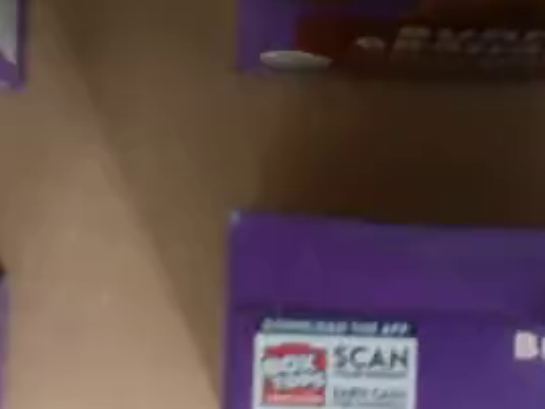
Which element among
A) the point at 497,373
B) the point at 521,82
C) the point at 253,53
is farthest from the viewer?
the point at 521,82

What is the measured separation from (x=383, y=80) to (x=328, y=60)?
0.097 ft

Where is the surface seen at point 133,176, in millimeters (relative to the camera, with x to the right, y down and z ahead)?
(-44, -9, 388)

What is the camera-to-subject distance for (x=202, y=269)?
0.387m

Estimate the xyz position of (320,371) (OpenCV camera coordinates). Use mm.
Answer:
(7, 25, 186)

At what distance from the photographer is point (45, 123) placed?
0.388 m

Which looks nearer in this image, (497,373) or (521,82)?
(497,373)

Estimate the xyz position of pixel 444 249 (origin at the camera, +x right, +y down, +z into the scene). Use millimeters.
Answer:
(26, 7, 190)

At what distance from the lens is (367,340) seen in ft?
0.613

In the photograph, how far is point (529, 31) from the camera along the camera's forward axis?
32.6 centimetres

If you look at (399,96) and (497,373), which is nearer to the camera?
(497,373)

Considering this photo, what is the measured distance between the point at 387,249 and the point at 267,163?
202mm

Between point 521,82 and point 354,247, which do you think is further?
point 521,82

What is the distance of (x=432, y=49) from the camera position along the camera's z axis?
34.8cm

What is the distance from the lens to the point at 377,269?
189mm

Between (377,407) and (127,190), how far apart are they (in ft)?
0.702

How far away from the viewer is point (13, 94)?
38.8 cm

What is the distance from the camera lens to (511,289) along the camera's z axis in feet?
0.618

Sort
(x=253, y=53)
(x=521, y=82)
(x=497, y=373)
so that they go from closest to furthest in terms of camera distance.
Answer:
(x=497, y=373) < (x=253, y=53) < (x=521, y=82)

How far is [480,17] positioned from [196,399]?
0.151 metres

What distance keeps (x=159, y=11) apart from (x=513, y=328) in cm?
23.1

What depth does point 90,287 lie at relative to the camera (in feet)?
1.265
